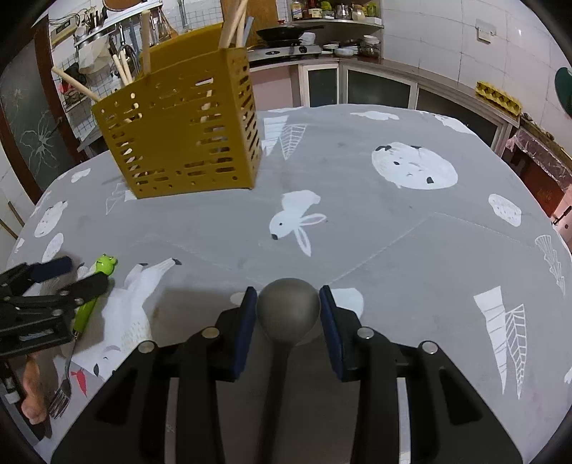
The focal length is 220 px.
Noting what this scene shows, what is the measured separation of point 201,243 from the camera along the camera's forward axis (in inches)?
6.49

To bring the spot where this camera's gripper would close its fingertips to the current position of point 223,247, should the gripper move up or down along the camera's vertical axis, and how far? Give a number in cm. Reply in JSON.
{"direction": "up", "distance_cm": 2.7}

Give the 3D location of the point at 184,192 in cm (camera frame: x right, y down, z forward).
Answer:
(-10.8, -4.4, 21.2)

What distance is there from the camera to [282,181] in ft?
0.67

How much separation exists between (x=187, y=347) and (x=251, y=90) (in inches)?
8.67

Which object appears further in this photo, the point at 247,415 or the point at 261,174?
the point at 261,174

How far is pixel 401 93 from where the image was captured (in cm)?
88.7

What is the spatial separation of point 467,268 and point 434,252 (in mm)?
33

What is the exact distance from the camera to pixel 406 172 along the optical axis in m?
0.20

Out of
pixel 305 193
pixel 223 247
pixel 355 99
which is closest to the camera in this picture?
pixel 223 247

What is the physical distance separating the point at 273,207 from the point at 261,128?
160 millimetres

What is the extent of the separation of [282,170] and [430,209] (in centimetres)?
14.7

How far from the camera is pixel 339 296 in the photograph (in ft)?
0.42

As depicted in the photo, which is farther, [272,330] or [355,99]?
[355,99]

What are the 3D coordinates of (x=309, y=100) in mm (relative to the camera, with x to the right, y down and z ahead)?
(136, -820, 1168)

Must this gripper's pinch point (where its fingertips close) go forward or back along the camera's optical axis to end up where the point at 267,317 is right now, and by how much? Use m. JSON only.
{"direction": "back", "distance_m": 0.019}

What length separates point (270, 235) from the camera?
16.3 cm

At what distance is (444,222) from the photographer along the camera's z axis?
6.11 inches

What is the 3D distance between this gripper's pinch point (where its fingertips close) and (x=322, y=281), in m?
0.02

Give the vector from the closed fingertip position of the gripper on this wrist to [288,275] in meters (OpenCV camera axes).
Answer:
(0.000, -0.010, 0.012)

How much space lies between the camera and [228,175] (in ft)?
0.64

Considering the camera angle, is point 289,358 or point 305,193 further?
point 305,193

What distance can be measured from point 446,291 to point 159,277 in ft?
0.68

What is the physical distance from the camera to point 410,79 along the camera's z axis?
773mm

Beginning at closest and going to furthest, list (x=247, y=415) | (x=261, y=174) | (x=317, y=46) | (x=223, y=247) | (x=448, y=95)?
(x=247, y=415), (x=223, y=247), (x=261, y=174), (x=448, y=95), (x=317, y=46)

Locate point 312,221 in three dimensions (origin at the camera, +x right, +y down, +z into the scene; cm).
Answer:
(2.0, -1.0, 16.8)

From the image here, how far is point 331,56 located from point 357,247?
1517 millimetres
